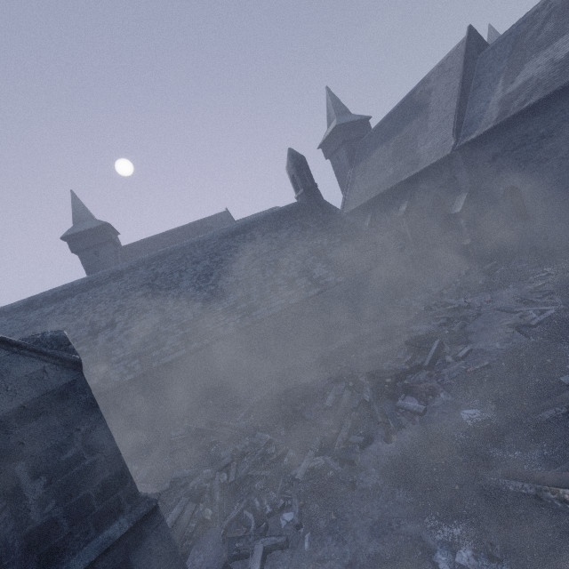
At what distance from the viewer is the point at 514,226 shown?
50.4 feet

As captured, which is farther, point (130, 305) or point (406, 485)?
point (130, 305)

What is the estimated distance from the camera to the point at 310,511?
5812mm

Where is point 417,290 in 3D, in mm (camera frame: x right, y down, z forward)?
(8059, 350, 17250)

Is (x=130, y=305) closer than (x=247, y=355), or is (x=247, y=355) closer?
(x=247, y=355)

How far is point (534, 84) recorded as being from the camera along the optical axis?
12.5m

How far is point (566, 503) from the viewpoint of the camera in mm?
3920

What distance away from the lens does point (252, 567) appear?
5137mm

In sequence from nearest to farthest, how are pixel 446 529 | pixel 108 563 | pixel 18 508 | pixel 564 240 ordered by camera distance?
pixel 18 508 < pixel 108 563 < pixel 446 529 < pixel 564 240

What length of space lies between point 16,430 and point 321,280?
1381cm

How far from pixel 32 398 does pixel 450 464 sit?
7024 millimetres

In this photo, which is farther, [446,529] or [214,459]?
[214,459]

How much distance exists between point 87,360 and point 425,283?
1977 centimetres

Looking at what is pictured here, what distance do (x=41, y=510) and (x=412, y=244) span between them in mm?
21291

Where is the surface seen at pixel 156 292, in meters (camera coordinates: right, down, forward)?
(-7.54, 0.50, 16.69)

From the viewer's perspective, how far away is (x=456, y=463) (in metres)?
5.33

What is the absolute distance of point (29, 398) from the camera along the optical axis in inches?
156

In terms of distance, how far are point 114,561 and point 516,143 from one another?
1979 cm

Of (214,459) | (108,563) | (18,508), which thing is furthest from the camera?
(214,459)

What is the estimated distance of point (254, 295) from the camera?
15.8 metres

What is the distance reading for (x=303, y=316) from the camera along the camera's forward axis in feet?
50.7

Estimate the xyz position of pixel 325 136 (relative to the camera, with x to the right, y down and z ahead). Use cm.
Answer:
(432, -1545, 2970)

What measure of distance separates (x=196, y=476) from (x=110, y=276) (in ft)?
48.0
